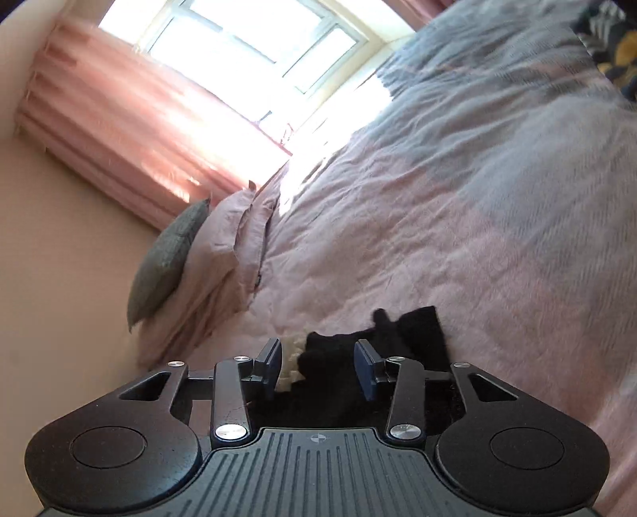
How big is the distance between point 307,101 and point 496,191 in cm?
234.4

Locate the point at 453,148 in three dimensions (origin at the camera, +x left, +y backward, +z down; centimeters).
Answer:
(-18.3, -35.5, -17.6)

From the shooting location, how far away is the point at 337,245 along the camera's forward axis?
1.651 ft

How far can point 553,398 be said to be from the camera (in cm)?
13.1

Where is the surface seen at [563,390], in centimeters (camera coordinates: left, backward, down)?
(-15.1, -12.8, 7.2)

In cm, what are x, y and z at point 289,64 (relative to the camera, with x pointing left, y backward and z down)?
(26.1, -194.7, -171.8)

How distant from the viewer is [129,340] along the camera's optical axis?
114.6 centimetres

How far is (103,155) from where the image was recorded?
4.762ft

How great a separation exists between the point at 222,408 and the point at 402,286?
28.7cm

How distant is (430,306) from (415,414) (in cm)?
20.8

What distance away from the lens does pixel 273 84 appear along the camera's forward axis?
199.9 centimetres

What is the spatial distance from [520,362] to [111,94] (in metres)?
2.161

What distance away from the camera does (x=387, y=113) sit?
2.036 feet

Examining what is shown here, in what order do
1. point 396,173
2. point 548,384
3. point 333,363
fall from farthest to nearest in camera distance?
point 396,173
point 333,363
point 548,384

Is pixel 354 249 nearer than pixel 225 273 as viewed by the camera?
Yes

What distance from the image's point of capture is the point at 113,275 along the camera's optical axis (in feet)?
4.707

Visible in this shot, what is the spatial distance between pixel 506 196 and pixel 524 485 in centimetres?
28.1

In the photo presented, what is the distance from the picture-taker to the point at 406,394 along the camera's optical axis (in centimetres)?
7.3

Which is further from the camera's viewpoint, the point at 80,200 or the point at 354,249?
the point at 80,200

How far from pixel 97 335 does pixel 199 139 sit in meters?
1.292

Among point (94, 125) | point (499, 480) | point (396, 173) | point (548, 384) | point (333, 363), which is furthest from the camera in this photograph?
point (94, 125)

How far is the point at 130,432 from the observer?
49 millimetres
